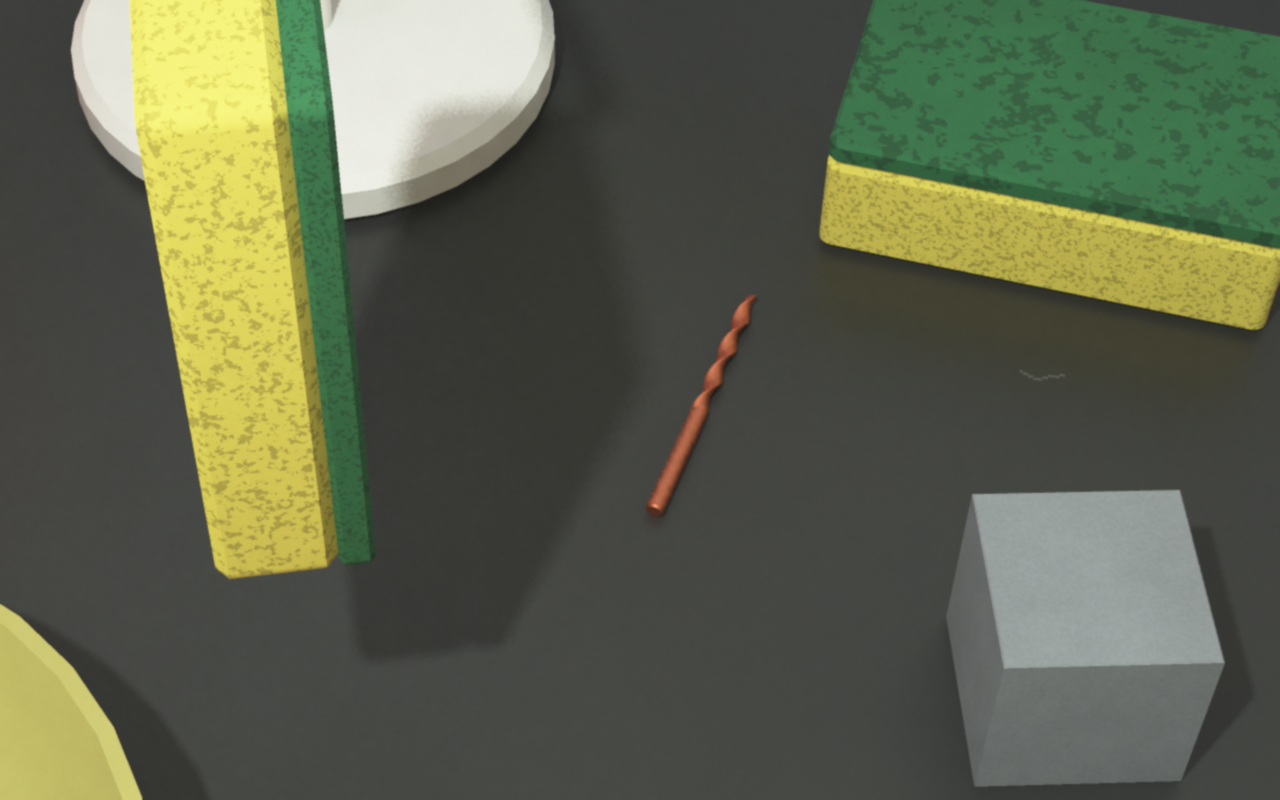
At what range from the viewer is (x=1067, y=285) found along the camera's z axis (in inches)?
21.19

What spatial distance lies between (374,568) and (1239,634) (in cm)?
17.9

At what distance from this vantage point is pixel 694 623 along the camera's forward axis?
1.566ft

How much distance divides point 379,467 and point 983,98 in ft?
0.533

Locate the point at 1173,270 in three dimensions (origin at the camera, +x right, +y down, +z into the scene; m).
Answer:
(0.120, -0.029, 0.527)

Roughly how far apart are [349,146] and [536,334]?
0.066m

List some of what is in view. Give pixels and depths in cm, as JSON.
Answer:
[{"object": "cube", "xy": [1081, 638], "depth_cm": 42.7}]

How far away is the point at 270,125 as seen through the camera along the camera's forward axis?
0.996 feet

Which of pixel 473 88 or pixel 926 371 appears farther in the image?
pixel 473 88

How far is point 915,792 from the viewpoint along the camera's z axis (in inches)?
17.80

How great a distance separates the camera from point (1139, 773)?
0.452 meters

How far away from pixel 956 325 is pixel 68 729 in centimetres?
22.8

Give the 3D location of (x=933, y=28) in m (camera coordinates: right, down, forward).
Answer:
(0.069, -0.088, 0.553)

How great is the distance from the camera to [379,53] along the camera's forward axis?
57.1 centimetres

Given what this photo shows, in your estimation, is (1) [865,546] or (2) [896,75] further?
(2) [896,75]

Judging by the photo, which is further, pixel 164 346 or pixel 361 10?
pixel 361 10

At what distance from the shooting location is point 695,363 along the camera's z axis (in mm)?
525

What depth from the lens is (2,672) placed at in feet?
1.358
